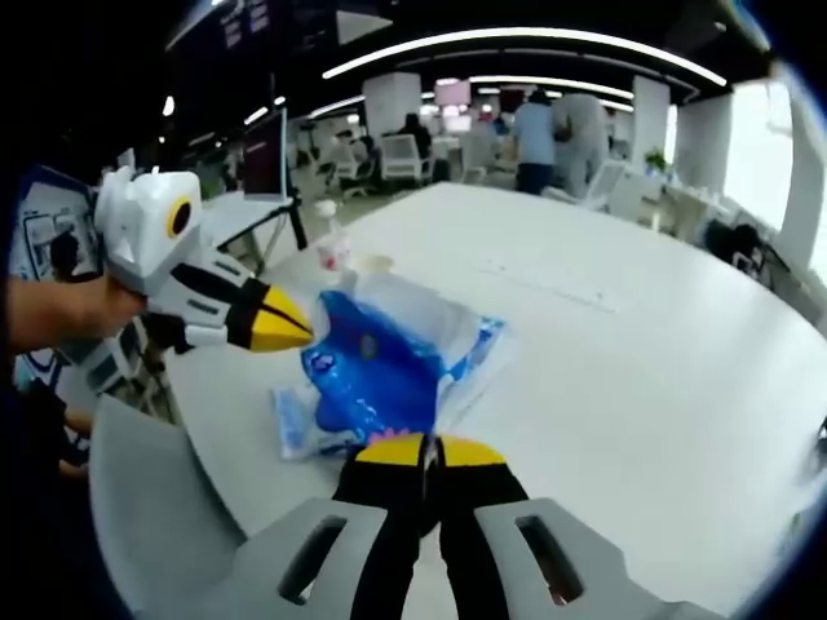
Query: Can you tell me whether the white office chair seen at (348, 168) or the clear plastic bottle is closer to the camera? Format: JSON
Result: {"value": "clear plastic bottle"}
